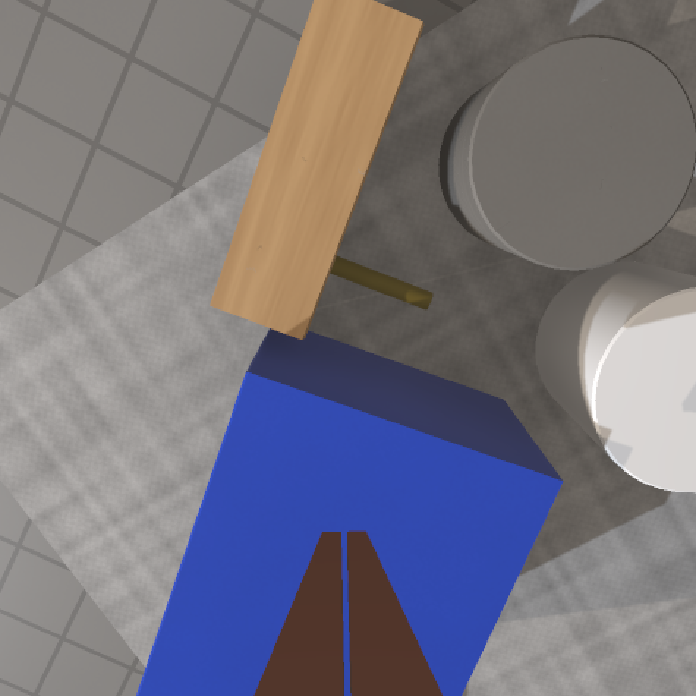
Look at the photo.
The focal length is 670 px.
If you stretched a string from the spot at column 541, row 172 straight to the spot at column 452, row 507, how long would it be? 7 cm
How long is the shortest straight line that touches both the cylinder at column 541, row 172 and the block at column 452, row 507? 4 cm
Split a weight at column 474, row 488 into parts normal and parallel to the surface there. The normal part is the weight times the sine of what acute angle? 90 deg
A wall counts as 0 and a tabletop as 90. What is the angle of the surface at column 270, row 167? 90 deg
